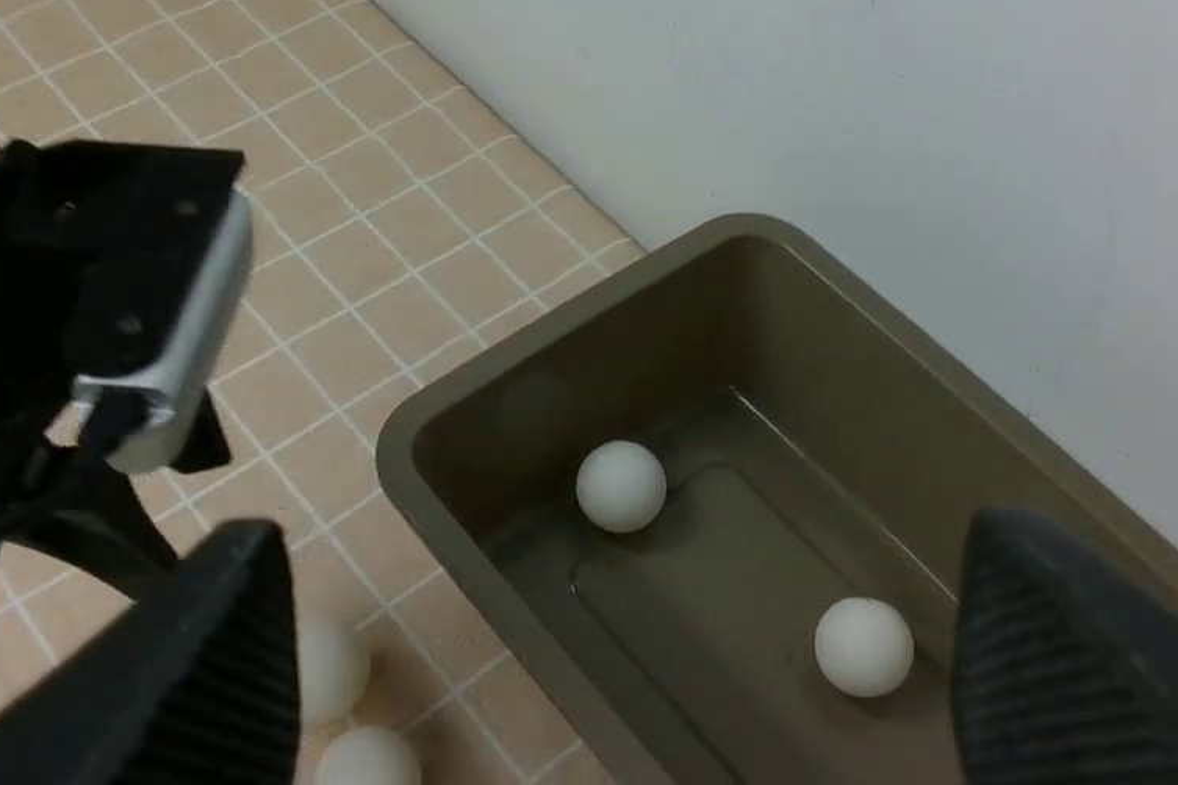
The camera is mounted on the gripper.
What's the camera's distance to the ball at (862, 641)?
578 mm
I'd like to know the width of the ball at (862, 641).
40 mm
